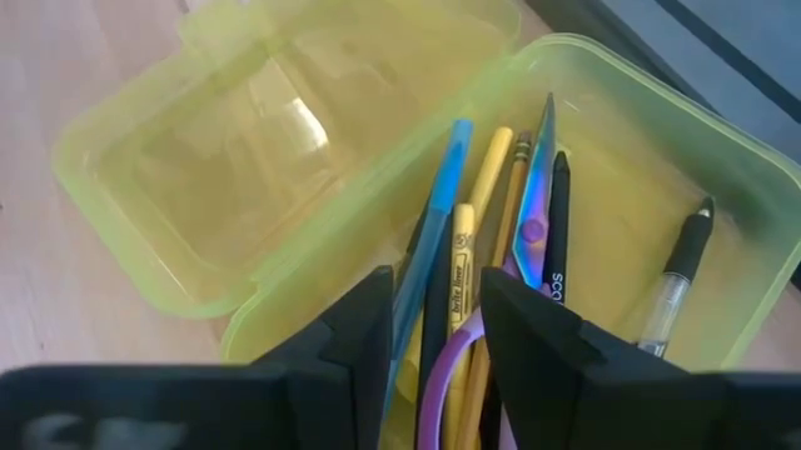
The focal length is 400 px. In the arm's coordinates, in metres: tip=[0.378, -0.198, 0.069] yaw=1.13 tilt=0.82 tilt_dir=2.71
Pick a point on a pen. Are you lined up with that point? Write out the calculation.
Pen: at (680, 270)
Going straight down, the gripper lands at: (430, 321)
Gap right in the image: about 0.112 m
Gap up in the image: about 0.028 m
Image right, in the arm's axes = (cos(yaw), sin(yaw)) = (cos(1.13), sin(1.13)) = (0.427, 0.904)
Image up, in the arm's axes = (-sin(yaw), cos(yaw)) = (-0.904, 0.427)
Move = gap right * image right + gap up * image up = 0.112 * (0.427, 0.904) + 0.028 * (-0.904, 0.427) = (0.023, 0.113) m
Goal = tip + move = (0.378, -0.198) + (0.023, 0.113) = (0.401, -0.085) m
Distance to move = sqrt(0.023^2 + 0.113^2) = 0.115 m
Lined up (within 0.02 m)? 0.115 >= 0.02, so no
